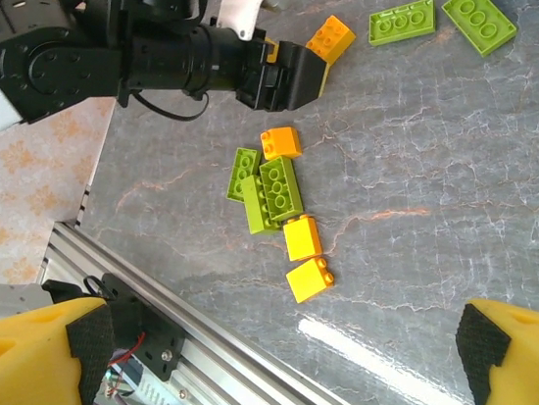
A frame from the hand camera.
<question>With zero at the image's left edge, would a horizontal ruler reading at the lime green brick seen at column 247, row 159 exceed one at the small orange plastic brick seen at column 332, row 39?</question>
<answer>no</answer>
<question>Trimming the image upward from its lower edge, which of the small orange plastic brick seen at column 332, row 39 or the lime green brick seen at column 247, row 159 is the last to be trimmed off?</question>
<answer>the small orange plastic brick</answer>
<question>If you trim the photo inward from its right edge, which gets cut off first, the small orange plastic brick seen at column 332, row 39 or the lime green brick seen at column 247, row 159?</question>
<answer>the small orange plastic brick</answer>
